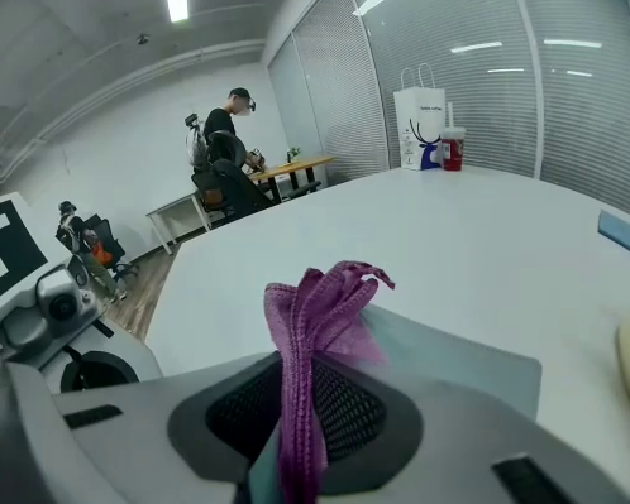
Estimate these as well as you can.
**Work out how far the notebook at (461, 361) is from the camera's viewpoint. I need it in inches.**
3.8 in

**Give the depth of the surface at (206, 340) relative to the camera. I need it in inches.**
6.5 in

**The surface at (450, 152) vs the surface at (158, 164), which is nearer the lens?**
The surface at (450, 152)

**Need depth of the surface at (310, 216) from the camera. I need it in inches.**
15.9 in

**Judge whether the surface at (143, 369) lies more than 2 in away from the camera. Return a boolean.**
True

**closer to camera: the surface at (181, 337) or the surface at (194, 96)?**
The surface at (181, 337)

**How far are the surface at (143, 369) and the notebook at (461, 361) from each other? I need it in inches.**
8.1 in

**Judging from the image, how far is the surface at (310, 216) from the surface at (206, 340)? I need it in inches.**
12.1 in

